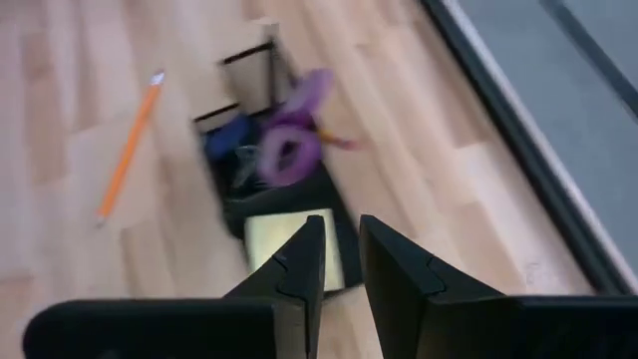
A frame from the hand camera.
So how far away from us is the spot at [24, 54] in this picture? Use inches. Digits only.
15.7

So how far away from us is the spot at [83, 104] in this picture? Use inches. Digits only.
14.7

So how far away from us is the spot at [560, 30] in this picture? Use inches. Digits only.
54.3

So how far away from us is the spot at [459, 239] in this picture? Use inches. Digits only.
12.3

So how far away from us is the spot at [453, 270] in this picture? Use inches. Digits only.
2.7

So how far away from us is the spot at [545, 100] in this picture? Use inches. Digits only.
50.5

